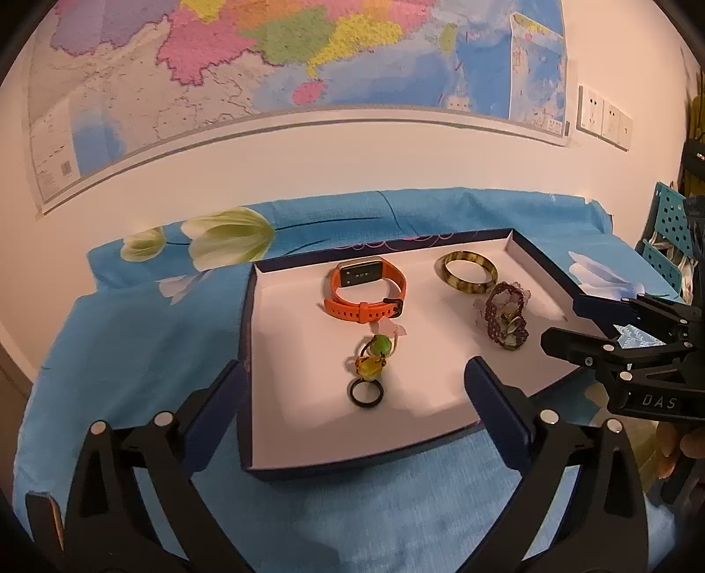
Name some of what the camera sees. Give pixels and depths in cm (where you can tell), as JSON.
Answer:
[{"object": "black ring", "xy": [364, 392]}, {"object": "map", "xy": [264, 66], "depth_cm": 21.7}, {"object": "teal perforated rack", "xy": [669, 234]}, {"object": "brown mottled bangle", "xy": [465, 271]}, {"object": "orange smartwatch", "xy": [365, 289], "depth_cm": 25.0}, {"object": "blue cloth", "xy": [131, 353], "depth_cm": 18.4}]

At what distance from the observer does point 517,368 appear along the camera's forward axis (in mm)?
175

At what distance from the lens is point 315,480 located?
0.124 metres

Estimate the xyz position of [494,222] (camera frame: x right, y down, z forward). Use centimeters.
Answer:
(20.7, -9.1, 35.8)

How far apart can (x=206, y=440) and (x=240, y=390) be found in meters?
0.031

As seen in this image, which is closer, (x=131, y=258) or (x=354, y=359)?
(x=354, y=359)

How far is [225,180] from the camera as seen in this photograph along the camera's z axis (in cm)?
29.2

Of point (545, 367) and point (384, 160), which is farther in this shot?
point (384, 160)

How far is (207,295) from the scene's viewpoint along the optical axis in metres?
0.244

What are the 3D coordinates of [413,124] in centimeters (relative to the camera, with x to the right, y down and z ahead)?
(7.4, -19.9, 28.9)

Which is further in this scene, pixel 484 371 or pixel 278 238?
pixel 278 238

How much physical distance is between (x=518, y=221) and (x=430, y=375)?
320 millimetres

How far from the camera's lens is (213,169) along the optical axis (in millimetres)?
279

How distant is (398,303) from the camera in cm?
21.3

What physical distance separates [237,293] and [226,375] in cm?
17.1

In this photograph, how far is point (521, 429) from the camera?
0.196 ft

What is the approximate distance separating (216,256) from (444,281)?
0.912 feet

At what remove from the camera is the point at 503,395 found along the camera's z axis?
0.075 meters
